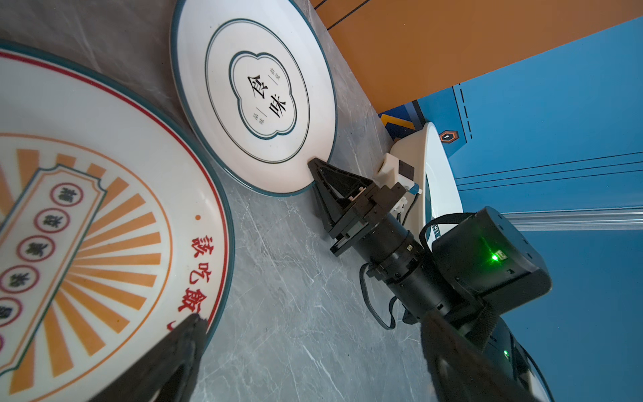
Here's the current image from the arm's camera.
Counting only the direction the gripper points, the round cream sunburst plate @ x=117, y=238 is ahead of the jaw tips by 0.056m.
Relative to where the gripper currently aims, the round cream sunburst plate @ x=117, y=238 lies 0.122m left and 0.002m up.
